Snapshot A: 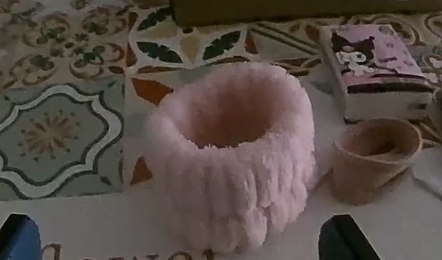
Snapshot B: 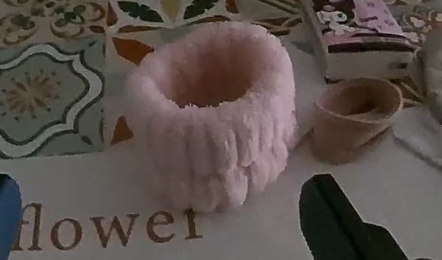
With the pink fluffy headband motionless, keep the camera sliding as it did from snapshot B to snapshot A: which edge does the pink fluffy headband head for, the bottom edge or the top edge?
The bottom edge.

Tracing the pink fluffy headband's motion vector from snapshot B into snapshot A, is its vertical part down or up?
Down.

